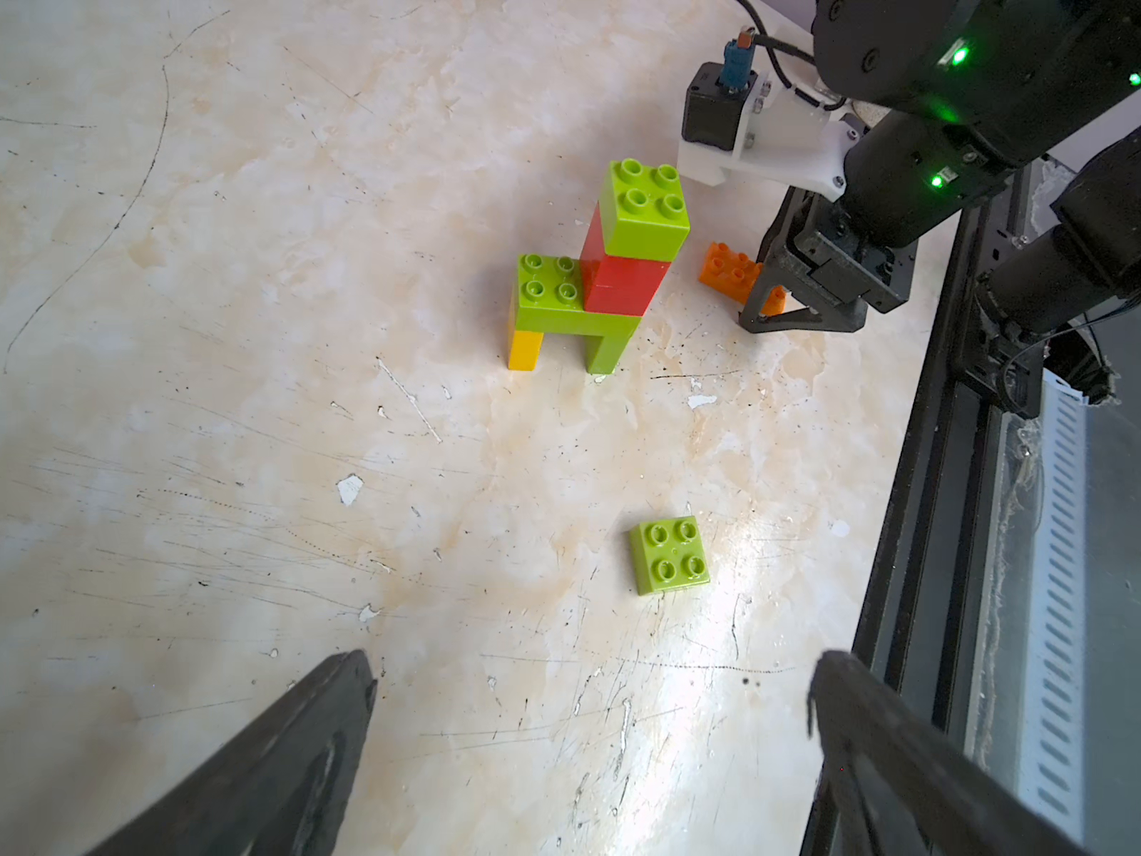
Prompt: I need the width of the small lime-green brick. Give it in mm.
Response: about 36mm

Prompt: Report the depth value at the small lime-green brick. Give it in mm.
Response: about 236mm

